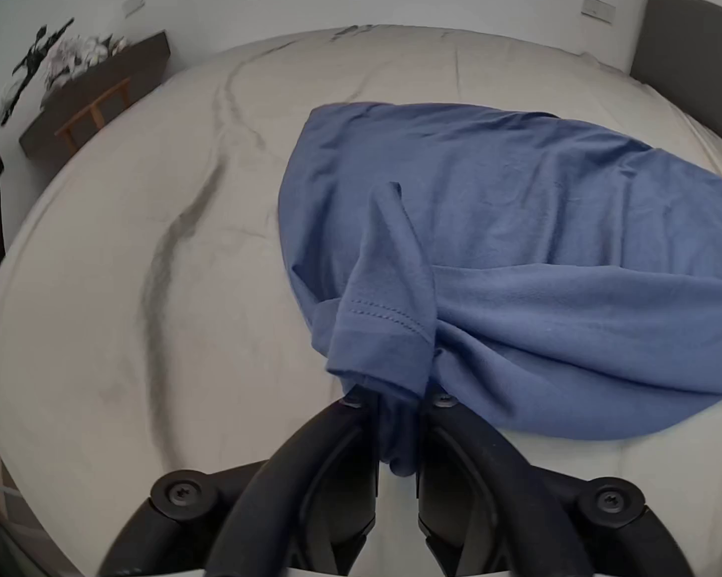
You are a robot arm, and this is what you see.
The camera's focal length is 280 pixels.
- Tell me the distance from the viewpoint to point 602,332.
- About 4.7 in.
- how far away is point 211,125 from the camera in this shot
- About 13.5 in.
- Has point 548,207 got more than 20 in of space between it and the camera?
- No.
- Let me know the depth of point 153,241.
- About 8.5 in.
- Which is further into the scene, point 428,210 or point 549,415?
- Point 428,210.
